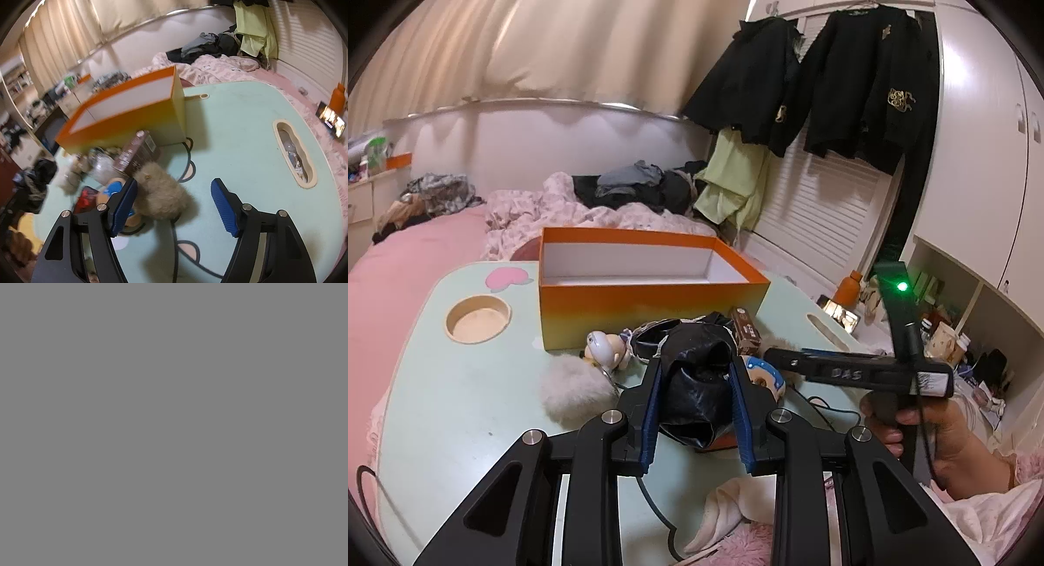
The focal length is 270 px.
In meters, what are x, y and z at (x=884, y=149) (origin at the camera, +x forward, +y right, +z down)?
(0.569, 0.567, -0.447)

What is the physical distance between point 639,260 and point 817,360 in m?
0.246

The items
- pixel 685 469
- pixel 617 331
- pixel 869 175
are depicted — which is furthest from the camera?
pixel 869 175

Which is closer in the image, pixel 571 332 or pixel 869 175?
pixel 571 332

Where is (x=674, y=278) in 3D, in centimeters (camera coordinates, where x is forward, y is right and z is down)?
(37.5, -3.0, -2.6)

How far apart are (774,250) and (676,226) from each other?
437mm

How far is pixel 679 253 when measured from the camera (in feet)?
1.189

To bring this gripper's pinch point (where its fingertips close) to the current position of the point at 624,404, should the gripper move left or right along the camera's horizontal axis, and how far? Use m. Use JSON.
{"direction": "left", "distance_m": 0.024}

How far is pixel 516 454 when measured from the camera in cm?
5.3

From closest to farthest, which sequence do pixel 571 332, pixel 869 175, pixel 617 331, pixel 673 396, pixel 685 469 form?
pixel 673 396, pixel 685 469, pixel 571 332, pixel 617 331, pixel 869 175

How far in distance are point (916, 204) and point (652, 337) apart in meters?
0.916

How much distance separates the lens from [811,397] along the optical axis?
0.807 feet

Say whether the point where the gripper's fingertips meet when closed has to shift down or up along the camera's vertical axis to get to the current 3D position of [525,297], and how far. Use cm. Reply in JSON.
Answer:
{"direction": "up", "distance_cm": 3.4}

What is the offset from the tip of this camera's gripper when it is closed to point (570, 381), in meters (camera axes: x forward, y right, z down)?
(0.027, -0.083, 0.021)

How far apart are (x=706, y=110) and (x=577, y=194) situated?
0.767 meters

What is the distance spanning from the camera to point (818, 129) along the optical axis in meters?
0.709

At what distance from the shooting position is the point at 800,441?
0.213 feet

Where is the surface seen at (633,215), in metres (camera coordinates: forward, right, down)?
(1.004, -0.249, -0.321)

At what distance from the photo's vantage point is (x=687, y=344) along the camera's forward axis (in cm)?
11.1

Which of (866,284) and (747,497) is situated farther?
(866,284)

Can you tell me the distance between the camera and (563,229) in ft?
0.879

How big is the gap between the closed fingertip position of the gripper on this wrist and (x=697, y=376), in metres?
0.027

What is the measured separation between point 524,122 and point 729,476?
1.561 metres

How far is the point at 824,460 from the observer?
2.39 inches

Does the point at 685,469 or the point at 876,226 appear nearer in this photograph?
the point at 685,469

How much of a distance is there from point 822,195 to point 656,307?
3.032ft

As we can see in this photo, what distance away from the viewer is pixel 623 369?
0.696 feet
